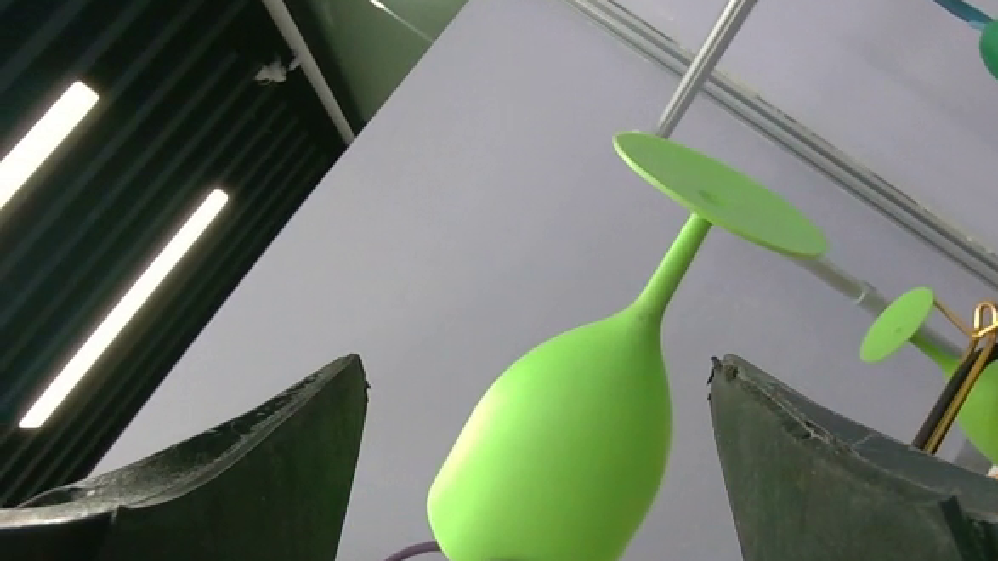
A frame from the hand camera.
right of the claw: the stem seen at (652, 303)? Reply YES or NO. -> YES
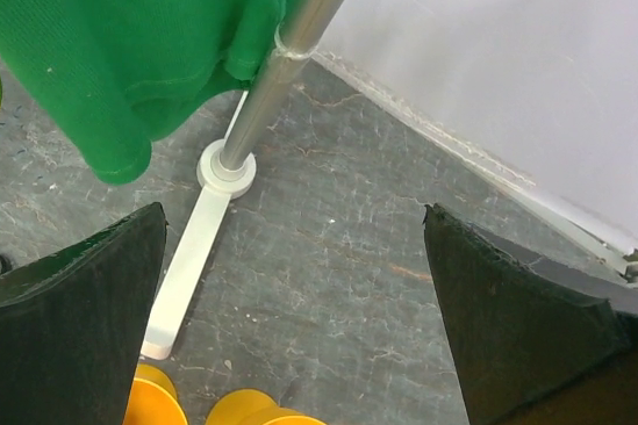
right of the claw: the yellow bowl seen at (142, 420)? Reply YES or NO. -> NO
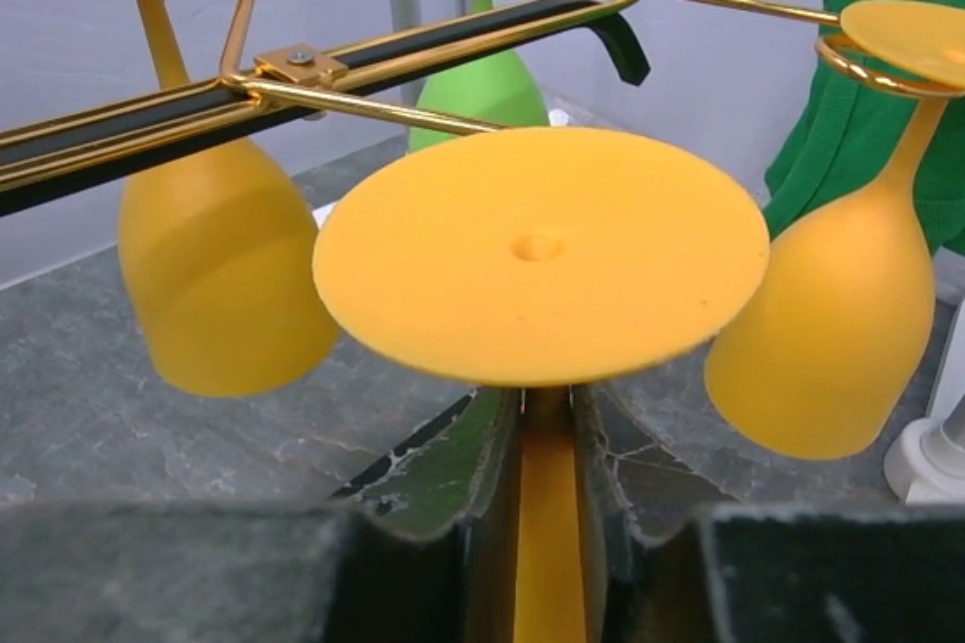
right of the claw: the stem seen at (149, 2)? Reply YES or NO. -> NO
